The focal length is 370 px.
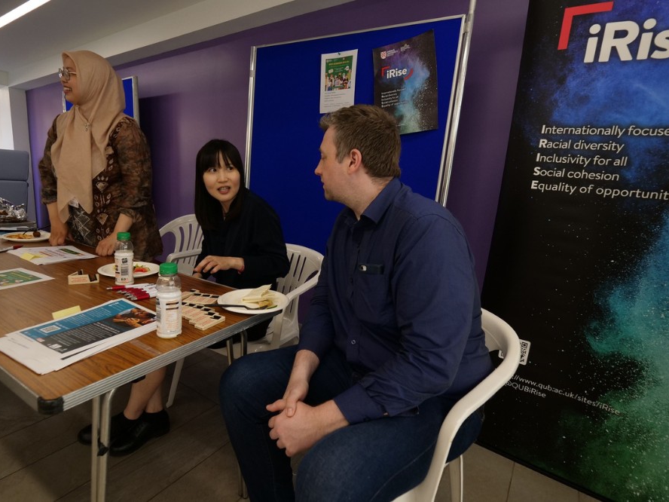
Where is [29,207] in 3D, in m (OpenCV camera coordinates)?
(-4.52, -0.64, 5.29)

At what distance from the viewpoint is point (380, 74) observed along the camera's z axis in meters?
1.99

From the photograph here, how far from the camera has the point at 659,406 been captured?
135cm

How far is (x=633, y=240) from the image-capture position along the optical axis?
1.34 m

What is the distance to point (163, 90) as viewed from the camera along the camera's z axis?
3.51 m

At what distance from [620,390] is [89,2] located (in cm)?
418

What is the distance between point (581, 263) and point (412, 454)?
1.04 metres

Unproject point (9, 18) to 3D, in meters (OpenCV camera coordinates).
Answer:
(-3.04, -2.17, 3.35)

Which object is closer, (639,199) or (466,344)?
(466,344)

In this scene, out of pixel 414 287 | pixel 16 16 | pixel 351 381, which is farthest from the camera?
pixel 16 16

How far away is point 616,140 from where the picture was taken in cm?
134

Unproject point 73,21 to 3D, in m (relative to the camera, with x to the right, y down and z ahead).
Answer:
(-2.38, -2.09, 3.28)

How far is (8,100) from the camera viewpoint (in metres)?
5.32

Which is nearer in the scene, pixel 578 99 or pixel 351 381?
pixel 351 381

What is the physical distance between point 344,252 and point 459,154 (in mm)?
1210

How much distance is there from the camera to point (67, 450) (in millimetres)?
1510

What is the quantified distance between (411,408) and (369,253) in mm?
415

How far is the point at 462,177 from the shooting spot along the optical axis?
6.75 ft

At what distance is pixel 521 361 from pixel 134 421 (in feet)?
5.45

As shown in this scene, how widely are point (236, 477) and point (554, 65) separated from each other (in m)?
2.01

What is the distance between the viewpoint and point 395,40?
193cm

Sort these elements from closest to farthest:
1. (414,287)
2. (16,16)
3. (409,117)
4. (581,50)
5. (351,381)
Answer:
1. (414,287)
2. (351,381)
3. (581,50)
4. (409,117)
5. (16,16)

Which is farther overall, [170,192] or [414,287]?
[170,192]
